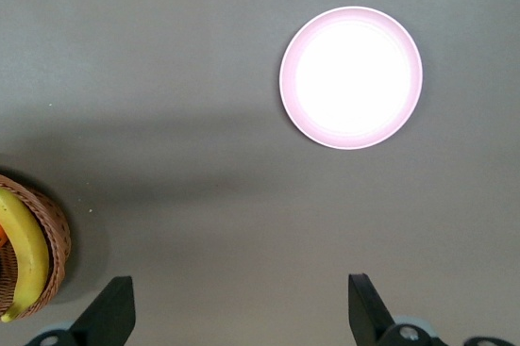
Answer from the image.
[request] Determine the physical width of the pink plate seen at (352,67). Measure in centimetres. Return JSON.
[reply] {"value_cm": 19.6}
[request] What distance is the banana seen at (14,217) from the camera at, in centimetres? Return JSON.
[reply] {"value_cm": 54.1}
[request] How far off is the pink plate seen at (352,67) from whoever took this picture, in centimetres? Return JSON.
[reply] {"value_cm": 52.0}
